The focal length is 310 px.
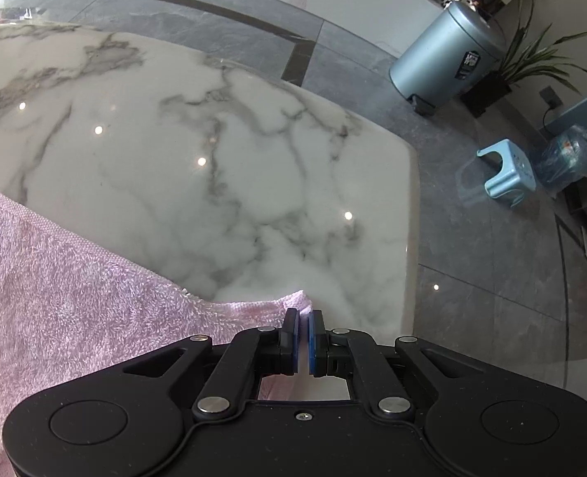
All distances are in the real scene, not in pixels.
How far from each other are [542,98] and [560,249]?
34.25 inches

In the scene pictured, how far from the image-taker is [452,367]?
0.07 metres

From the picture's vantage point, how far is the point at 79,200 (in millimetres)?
146

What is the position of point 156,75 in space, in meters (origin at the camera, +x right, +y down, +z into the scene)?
(-0.102, -0.119, 0.188)

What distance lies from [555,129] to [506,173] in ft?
3.20

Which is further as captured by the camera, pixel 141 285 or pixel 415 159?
pixel 415 159

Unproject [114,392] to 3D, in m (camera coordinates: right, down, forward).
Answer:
(-0.040, 0.034, 0.054)

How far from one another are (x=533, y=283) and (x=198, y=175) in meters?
1.38

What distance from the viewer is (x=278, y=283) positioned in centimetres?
17.7

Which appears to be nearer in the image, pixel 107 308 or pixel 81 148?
pixel 107 308

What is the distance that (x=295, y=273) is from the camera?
18.3 centimetres

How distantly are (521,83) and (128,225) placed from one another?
1845mm

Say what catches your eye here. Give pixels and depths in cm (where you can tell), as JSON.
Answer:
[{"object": "bin", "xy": [447, 55], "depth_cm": 77.3}, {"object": "grey tiled floor", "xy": [492, 253], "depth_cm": 92.8}, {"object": "water bottle", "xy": [567, 158]}, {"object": "plant", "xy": [529, 51], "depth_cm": 84.0}, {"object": "blue stool", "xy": [507, 171], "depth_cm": 93.6}, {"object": "white marble table", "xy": [224, 171], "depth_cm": 18.6}]

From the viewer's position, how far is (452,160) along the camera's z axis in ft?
3.22

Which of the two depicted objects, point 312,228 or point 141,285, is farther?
point 312,228

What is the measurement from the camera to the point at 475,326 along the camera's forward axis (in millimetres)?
792

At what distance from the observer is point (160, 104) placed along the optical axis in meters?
0.18

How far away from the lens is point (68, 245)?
12.2cm
